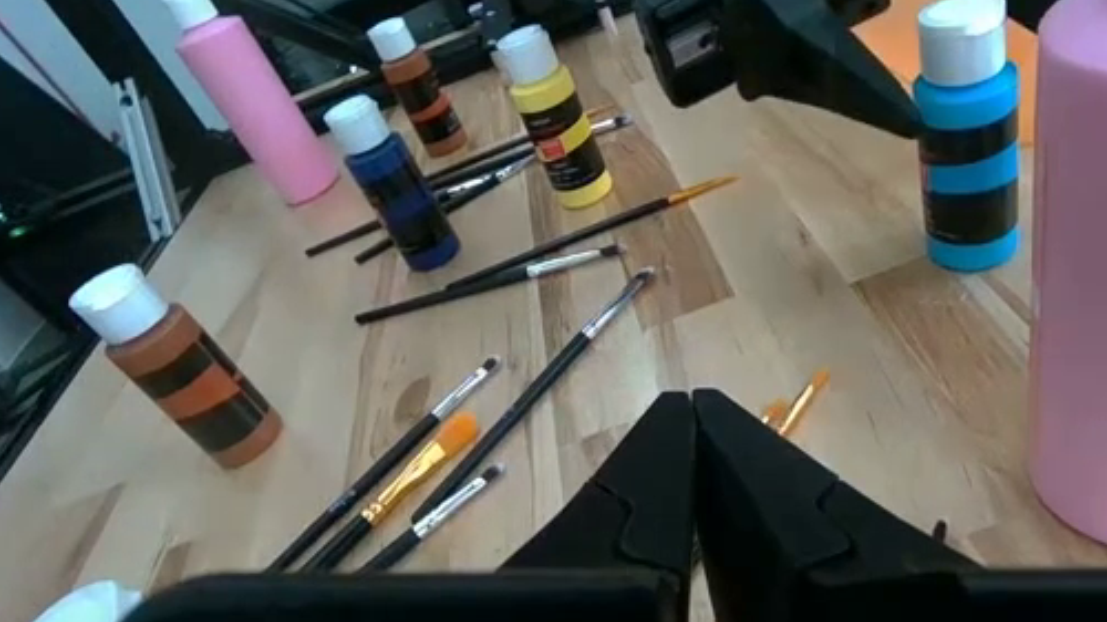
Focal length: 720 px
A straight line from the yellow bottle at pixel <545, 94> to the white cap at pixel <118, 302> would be 8.3 in long.
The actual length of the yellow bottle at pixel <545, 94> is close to 4.0 in.
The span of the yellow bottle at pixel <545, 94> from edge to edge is 1.2 in.
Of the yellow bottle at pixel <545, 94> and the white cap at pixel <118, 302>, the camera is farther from the yellow bottle.
